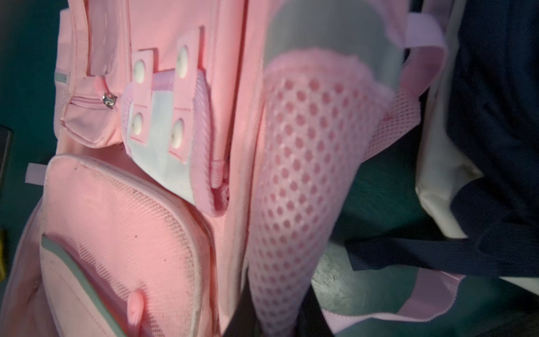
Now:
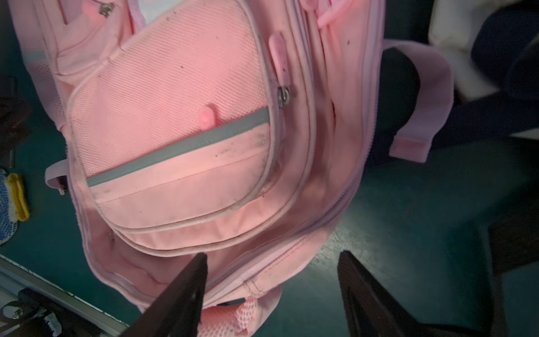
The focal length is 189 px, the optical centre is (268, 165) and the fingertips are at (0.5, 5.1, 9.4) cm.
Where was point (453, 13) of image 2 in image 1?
[437, 172]
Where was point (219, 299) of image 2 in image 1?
out of view
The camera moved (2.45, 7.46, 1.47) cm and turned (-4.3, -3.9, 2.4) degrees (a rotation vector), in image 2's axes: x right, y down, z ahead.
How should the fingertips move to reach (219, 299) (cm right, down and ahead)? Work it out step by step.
Match in image 1: out of view, so can't triangulate
Estimated depth ≈ 13.6 cm
Right of the camera ≈ -3.5 cm
Down from the camera ≈ 9.1 cm
From the fingertips = (right, down, depth) - fingertips = (-3.5, 9.1, 13.6) - (0.5, 5.1, 9.4) = (-4.0, 4.0, 4.2) cm
Between the fingers? no
